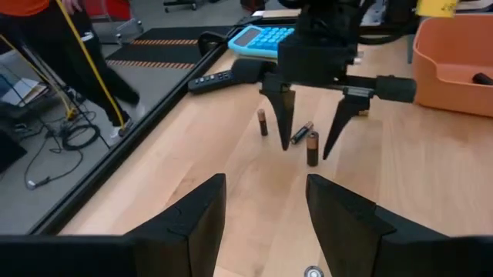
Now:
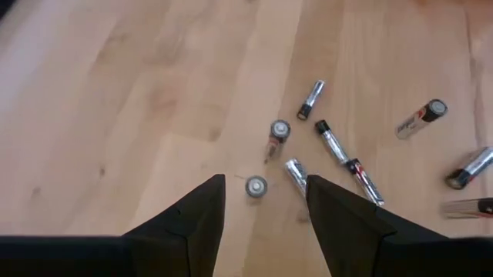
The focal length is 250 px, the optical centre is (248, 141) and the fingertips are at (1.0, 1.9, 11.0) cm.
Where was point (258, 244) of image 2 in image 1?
out of view
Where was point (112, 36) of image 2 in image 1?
[186, 178]
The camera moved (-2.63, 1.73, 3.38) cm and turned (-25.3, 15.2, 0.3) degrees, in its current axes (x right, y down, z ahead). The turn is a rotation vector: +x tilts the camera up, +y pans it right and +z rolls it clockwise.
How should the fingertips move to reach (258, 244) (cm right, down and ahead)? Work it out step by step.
In image 1: out of view, so can't triangulate
Estimated depth ≈ 18.2 cm
Right of the camera = (x - centre x) * depth / focal length = (258 - 248) * 18.2 / 250 = 0.7 cm
Down from the camera = (y - centre y) * depth / focal length = (244 - 141) * 18.2 / 250 = 7.5 cm
From the fingertips = (right, down, depth) - fingertips = (0.7, 7.5, 18.2) - (1.0, 1.9, 11.0) = (-0.3, 5.6, 7.2) cm
Between the fingers? no
